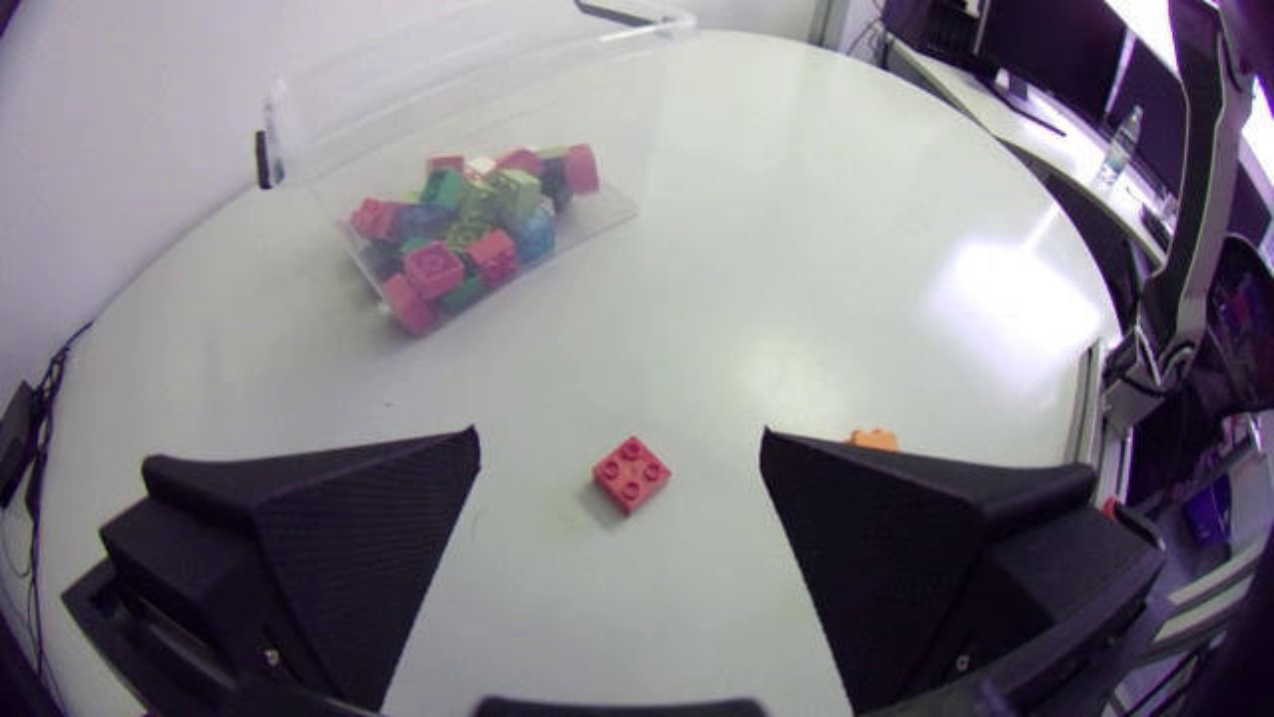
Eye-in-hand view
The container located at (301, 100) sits 251 millimetres from the camera.
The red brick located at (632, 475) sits 236 millimetres from the camera.
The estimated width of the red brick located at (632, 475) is 33 millimetres.
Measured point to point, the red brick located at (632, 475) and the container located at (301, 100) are 356 millimetres apart.
